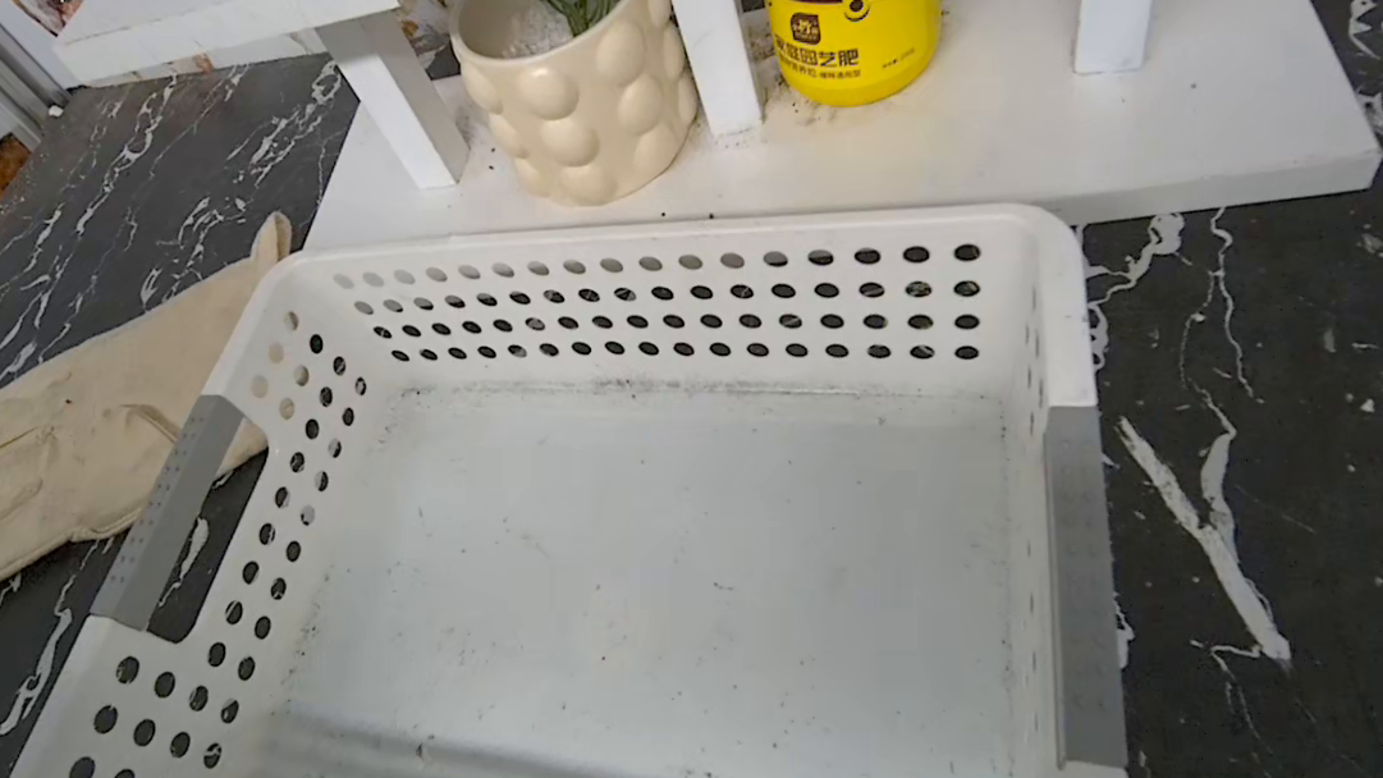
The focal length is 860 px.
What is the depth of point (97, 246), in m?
0.572
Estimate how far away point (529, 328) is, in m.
0.355
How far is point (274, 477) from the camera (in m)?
0.336
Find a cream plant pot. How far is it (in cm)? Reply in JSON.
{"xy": [590, 110], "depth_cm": 36.4}
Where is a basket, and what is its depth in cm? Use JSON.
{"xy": [633, 681], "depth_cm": 29.7}
